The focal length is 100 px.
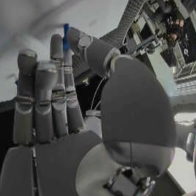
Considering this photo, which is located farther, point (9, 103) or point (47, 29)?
point (9, 103)

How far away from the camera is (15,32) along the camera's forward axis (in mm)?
72

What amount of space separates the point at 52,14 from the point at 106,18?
11.7cm

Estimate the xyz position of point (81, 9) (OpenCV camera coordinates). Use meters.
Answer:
(-0.019, -0.089, 0.103)

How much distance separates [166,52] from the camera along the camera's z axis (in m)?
2.42

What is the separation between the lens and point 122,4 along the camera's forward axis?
147 millimetres

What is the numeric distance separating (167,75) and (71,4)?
149.33 inches

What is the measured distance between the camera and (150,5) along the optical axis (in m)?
1.76

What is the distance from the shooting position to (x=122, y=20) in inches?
9.27

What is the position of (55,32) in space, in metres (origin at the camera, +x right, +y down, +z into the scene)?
(-0.057, -0.071, 0.113)

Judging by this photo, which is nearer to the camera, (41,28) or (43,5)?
(43,5)

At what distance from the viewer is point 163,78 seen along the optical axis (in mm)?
3050

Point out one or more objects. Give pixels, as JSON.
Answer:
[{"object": "small blue pin", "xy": [66, 35]}]

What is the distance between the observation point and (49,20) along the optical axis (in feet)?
0.29

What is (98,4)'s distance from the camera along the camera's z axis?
112 mm

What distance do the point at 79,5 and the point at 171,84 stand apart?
154.59 inches

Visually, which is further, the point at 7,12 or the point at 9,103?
the point at 9,103

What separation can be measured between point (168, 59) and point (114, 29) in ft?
10.18
